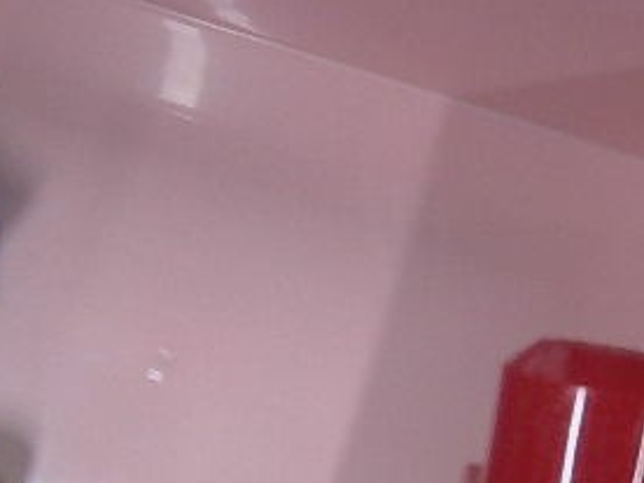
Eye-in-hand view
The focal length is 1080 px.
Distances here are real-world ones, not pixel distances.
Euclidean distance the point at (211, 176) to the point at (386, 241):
2.4 inches
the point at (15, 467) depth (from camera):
13.4 inches
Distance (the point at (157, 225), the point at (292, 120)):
2.1 inches
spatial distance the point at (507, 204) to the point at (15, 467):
6.8 inches
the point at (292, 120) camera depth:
14.0 inches
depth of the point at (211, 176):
14.0 inches
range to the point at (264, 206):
13.8 inches
